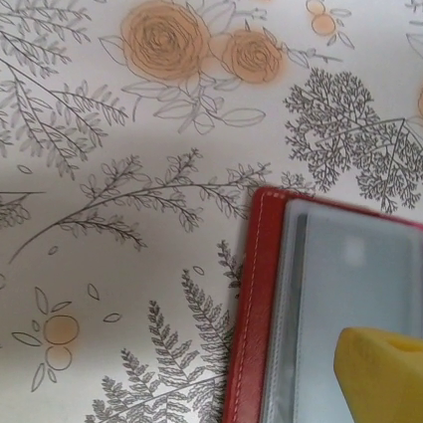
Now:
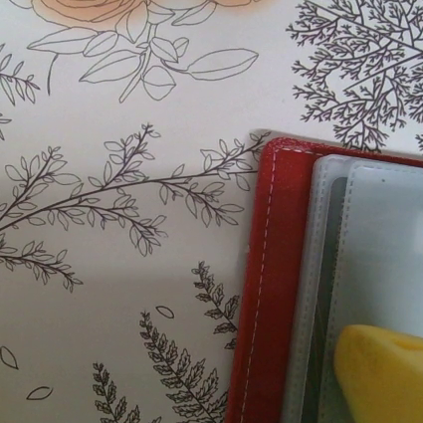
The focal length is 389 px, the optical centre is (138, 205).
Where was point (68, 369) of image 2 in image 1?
[132, 303]
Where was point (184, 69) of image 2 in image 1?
[220, 117]
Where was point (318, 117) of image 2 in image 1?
[299, 158]
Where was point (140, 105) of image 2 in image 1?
[191, 136]
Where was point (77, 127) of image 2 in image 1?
[150, 145]
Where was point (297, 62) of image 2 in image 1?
[288, 122]
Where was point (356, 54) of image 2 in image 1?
[323, 122]
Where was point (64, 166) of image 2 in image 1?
[140, 169]
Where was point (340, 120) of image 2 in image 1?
[312, 161]
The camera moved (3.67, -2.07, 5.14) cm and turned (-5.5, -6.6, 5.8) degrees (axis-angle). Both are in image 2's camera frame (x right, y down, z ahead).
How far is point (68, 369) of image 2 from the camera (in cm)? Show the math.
Match in image 1: (132, 303)
Lens distortion: small
Without the rotation = (132, 303) rotated by (5.5, 6.6, -5.8) degrees = (185, 262)
Disparity in x = 185 - 68 = 117 px
Pixels from centre = 185 - 138 = 47 px
Depth = (focal length * move right - pixels from centre * move ahead) / disparity = (389 * 3.67 - 47 * 5.14) / 117 = (1427.63 - 241.58) / 117 = 1186.05 / 117 = 10.1 cm
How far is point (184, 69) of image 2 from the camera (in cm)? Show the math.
Match in image 1: (220, 117)
Lens distortion: small
Without the rotation = (220, 117) rotated by (5.5, 6.6, -5.8) degrees = (259, 63)
Disparity in x = 259 - 184 = 75 px
Pixels from centre = 259 - 138 = 121 px
Depth = (focal length * move right - pixels from centre * move ahead) / disparity = (389 * 3.67 - 121 * 5.14) / 75 = (1427.63 - 621.94) / 75 = 805.69 / 75 = 10.7 cm
